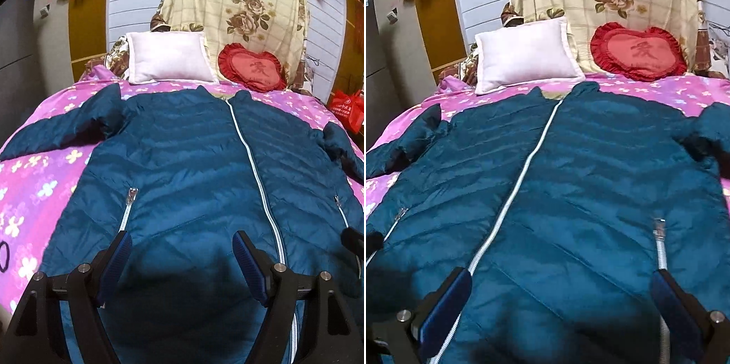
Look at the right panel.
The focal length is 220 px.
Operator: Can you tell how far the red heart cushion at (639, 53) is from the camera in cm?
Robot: 77.7 centimeters
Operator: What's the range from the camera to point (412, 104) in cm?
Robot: 150.5 centimeters
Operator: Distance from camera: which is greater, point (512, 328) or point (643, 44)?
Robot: point (643, 44)
